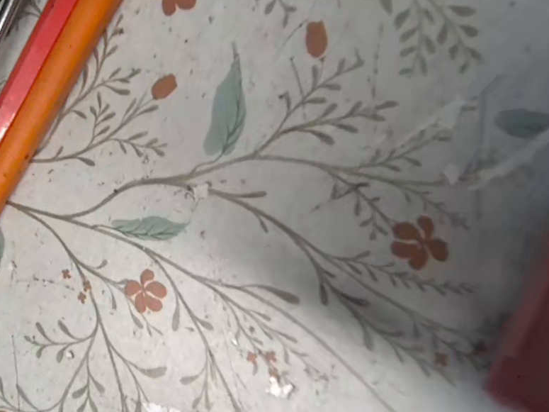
**Let me know the depth of point (x=260, y=166). Answer in a sentence.**
The camera's distance to point (x=260, y=166) comes out to 15.5 cm.

**How far away does the orange-sleeved hex key near (x=47, y=91) sit from the point where this was shot? Answer in a sentence.**
The orange-sleeved hex key near (x=47, y=91) is at a depth of 15.7 cm.

**Let me know the depth of point (x=219, y=291). Answer in a sentence.**
In this image, the depth of point (x=219, y=291) is roughly 15.9 cm.

**What is the distance between the camera and point (x=188, y=28)? Answer in a sentence.**
In this image, the depth of point (x=188, y=28) is roughly 15.6 cm.

